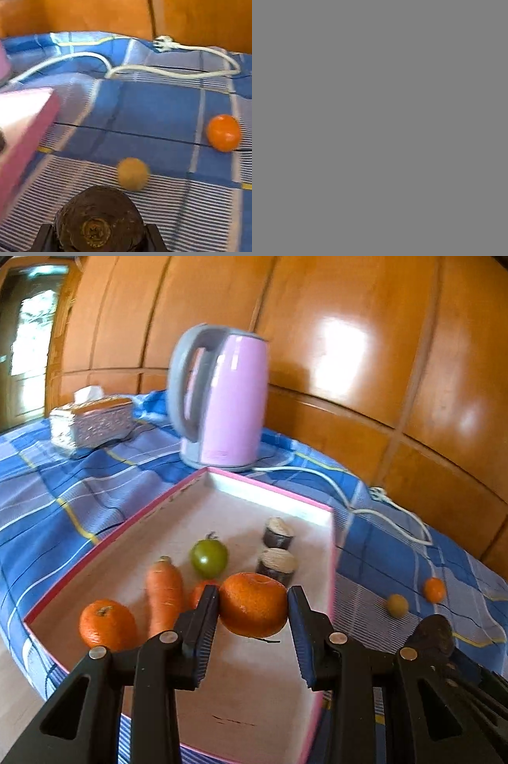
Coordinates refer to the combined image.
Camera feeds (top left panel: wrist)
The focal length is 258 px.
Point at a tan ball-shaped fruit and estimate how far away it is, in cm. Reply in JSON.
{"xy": [132, 173], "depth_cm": 19.7}
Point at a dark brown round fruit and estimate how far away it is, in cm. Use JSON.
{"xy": [98, 231], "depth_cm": 10.7}
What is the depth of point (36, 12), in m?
0.488
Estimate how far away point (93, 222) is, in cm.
10.9
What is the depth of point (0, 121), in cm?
32.5
